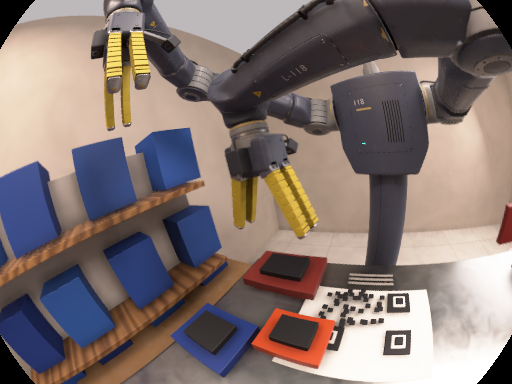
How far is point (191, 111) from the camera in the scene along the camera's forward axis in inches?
50.85

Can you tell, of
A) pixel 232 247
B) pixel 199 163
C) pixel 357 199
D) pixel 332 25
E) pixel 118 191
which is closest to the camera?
pixel 332 25

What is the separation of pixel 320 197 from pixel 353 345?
76.91 inches

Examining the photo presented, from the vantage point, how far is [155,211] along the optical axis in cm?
66.4

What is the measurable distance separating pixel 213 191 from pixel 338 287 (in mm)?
1299

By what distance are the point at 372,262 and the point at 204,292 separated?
2.345 feet

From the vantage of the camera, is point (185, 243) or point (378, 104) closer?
point (378, 104)

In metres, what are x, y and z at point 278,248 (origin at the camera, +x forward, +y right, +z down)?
(2.050, 0.272, 0.683)

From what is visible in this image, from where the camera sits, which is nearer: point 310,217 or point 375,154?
point 310,217

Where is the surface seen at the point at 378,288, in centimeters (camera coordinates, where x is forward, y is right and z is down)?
(30.4, 29.0, 22.9)

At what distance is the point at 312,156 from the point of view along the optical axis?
6.362 feet

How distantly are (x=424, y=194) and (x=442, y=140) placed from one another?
0.638 metres

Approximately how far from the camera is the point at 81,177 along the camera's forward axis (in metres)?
0.328

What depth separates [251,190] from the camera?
324 millimetres

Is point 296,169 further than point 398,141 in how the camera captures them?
Yes

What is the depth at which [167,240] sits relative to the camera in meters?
0.702

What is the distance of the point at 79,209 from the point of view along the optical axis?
1.280 ft

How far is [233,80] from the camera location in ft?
0.662

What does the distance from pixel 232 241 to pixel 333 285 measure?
139.6 cm

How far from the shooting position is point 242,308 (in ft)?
1.190

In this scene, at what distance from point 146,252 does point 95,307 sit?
0.283 meters

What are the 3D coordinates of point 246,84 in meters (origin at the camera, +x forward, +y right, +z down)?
(0.190, -0.012, -0.133)

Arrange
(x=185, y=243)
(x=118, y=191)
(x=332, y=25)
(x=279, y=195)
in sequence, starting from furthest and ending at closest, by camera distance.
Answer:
1. (x=185, y=243)
2. (x=118, y=191)
3. (x=279, y=195)
4. (x=332, y=25)
